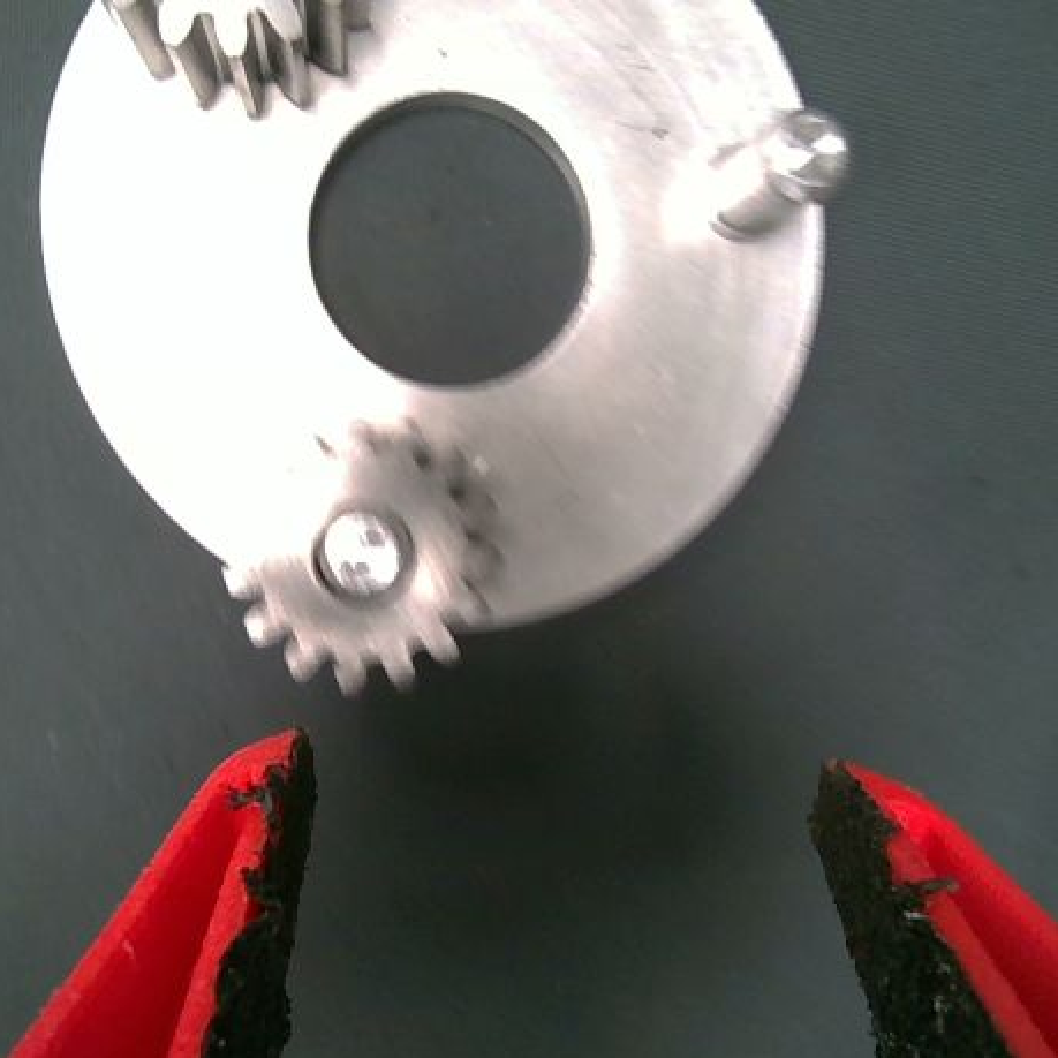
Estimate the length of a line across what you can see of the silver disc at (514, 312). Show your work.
Actual span ≈ 13.5 cm
Edges: (56, 312), (814, 312)
Span in the image = 814 − 56 = 758 px
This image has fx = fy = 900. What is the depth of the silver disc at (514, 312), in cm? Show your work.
Distance = focal length × actual span / span in the image = 900 × 13.5 / 758 = 16.0 cm
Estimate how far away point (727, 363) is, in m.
0.167
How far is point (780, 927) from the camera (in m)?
0.194
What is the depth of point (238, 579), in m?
0.131
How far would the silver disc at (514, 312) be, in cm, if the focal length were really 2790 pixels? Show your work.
Distance = focal length × actual span / span in the image = 2790 × 13.5 / 758 = 49.7 cm
